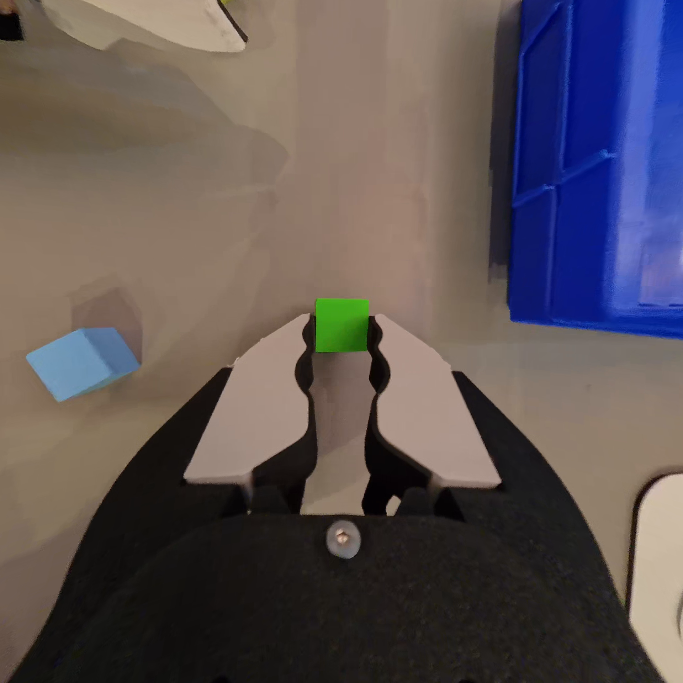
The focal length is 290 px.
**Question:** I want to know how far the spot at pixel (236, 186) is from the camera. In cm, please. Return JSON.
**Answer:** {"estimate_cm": 15.7}

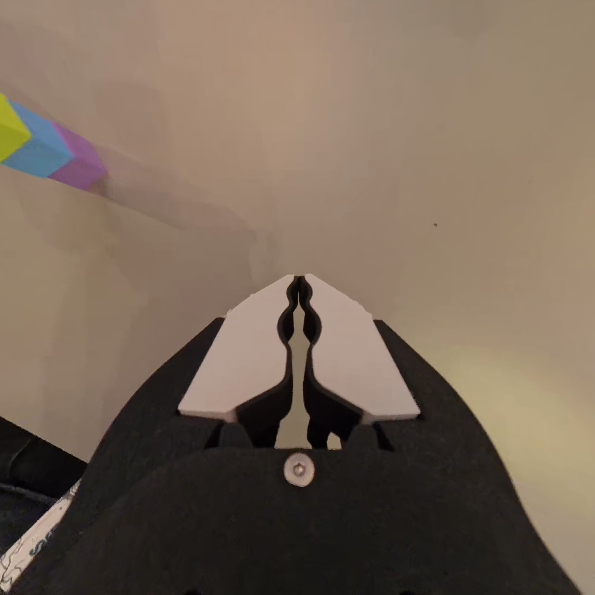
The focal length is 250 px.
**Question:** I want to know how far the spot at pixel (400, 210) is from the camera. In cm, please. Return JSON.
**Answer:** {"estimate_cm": 17.7}

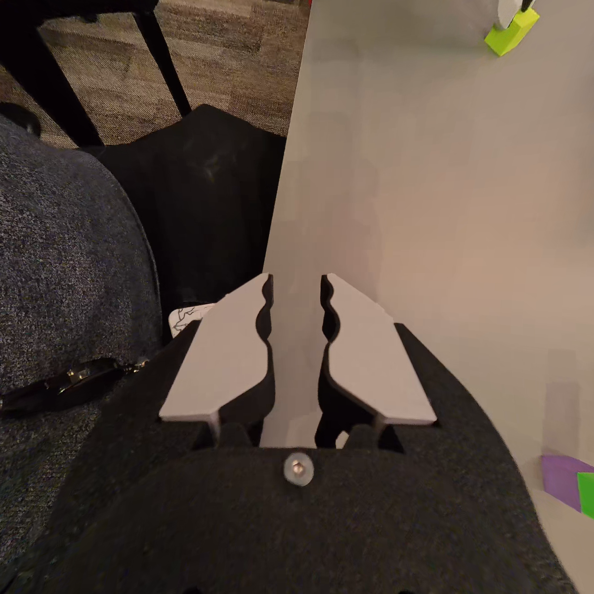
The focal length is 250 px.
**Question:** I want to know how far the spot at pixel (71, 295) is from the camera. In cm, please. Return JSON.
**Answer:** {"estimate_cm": 14.7}

